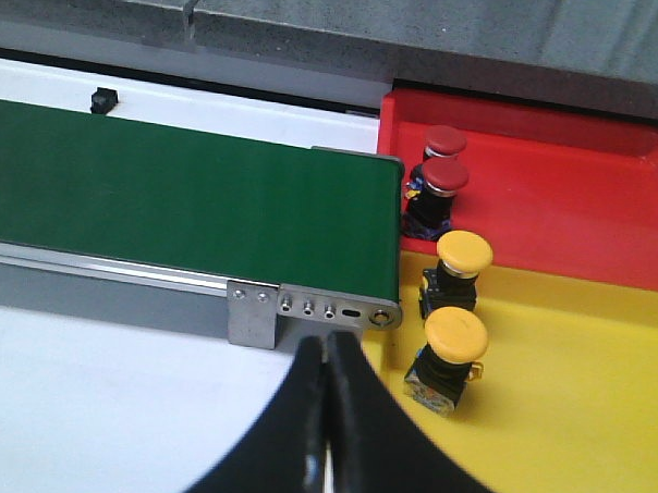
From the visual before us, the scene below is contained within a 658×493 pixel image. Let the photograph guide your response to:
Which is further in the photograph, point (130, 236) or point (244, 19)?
point (244, 19)

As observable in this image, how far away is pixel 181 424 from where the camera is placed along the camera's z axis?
1.135 ft

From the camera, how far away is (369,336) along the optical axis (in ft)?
1.216

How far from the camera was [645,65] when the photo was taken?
56.3 cm

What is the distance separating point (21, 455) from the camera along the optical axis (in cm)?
32.4

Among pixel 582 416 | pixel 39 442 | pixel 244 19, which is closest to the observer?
pixel 39 442

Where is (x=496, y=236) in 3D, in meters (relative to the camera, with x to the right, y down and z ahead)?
(0.152, -0.009, 0.490)

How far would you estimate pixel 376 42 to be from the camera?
544mm

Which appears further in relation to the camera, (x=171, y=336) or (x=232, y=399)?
(x=171, y=336)

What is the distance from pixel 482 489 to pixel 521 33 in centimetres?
62.1

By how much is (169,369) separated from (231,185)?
0.139 m

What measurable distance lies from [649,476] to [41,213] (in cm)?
43.2

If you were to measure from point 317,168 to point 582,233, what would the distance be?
0.861 feet

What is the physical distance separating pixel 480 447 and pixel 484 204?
24.6cm

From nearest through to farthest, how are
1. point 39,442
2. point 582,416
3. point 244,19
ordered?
point 39,442
point 582,416
point 244,19

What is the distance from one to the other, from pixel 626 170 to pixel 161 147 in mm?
482

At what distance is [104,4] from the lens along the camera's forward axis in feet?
1.802

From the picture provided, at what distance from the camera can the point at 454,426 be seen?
36.0 cm

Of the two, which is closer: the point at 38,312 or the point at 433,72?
the point at 38,312

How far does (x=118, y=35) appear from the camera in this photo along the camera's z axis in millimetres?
575

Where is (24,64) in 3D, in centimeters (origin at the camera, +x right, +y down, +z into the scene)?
(-35.2, -21.0, 61.6)

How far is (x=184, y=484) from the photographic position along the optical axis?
0.321 m

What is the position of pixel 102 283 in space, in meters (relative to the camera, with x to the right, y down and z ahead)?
(-0.175, 0.028, 0.416)
